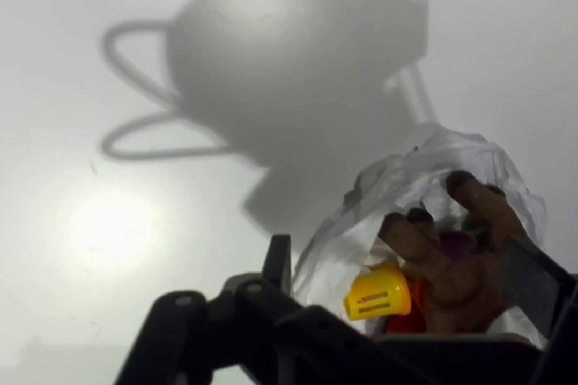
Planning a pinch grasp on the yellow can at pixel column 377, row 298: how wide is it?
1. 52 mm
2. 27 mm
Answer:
1. 52 mm
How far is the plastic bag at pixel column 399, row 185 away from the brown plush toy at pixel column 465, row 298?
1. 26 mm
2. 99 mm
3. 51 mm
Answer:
2. 99 mm
